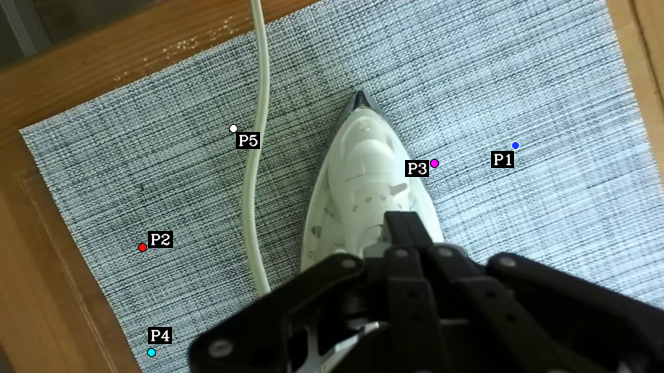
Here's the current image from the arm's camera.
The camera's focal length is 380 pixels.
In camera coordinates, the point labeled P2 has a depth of 12.3 inches.
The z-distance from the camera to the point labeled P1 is 11.7 inches.
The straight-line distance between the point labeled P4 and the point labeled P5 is 8.1 inches.
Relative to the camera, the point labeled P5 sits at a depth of 11.7 inches.
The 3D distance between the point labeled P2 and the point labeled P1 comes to 12.2 inches.
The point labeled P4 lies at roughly 12.8 inches from the camera.
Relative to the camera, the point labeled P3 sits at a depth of 11.8 inches.
